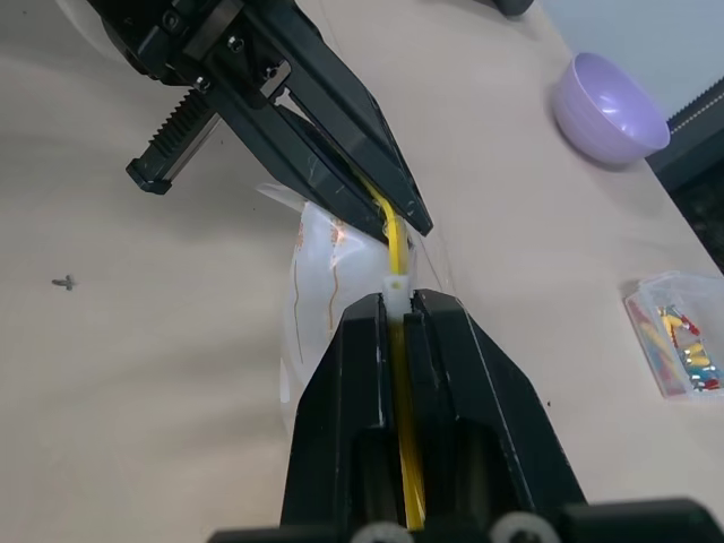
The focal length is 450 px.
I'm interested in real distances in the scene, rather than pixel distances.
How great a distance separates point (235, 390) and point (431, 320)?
0.506 feet

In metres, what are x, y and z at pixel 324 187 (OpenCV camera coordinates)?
(-0.009, -0.022, 0.118)

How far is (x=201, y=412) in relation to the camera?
7.72 inches

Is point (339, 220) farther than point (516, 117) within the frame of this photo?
No

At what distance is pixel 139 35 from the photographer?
0.121 metres

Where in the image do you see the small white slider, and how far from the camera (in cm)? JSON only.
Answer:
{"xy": [395, 287], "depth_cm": 9.3}

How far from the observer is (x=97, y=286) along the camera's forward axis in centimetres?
20.0

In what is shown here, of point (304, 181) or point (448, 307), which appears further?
point (304, 181)

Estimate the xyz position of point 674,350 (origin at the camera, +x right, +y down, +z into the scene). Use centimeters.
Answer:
(25.5, 6.4, 35.8)

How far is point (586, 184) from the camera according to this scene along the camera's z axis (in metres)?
0.450

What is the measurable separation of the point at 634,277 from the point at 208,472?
396mm

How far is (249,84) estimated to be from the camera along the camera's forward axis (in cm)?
12.0

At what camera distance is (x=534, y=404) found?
0.209 ft

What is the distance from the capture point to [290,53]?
114mm

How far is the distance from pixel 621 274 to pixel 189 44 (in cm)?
40.7

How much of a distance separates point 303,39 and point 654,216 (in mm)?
505

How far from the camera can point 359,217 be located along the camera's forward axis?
11.8cm

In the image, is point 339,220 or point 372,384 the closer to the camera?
point 372,384
